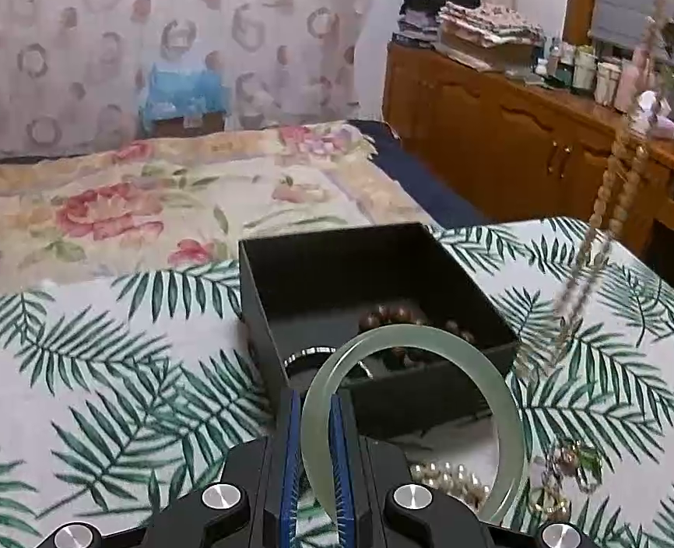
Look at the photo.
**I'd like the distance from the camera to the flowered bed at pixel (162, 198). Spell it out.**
Forty-two inches

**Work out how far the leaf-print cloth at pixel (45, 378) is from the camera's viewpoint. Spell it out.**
Ten inches

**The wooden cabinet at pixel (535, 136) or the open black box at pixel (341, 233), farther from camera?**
The wooden cabinet

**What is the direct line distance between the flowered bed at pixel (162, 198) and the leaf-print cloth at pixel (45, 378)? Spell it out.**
Thirty-five inches

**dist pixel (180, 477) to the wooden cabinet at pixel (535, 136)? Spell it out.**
Sixty-two inches

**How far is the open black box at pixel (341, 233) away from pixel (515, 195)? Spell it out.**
Fifty-eight inches

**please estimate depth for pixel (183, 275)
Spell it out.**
Fourteen inches

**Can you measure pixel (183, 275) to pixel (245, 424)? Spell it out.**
Six inches

